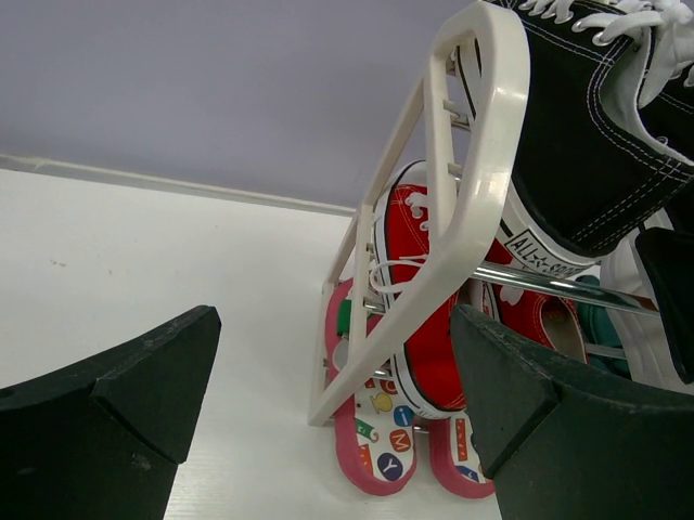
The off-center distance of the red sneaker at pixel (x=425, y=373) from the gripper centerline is 6.0 cm to the right.
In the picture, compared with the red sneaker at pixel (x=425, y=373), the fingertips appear higher.
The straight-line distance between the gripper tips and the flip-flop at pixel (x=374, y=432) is 32.4 cm.
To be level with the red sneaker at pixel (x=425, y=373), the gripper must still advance 5.0 cm.
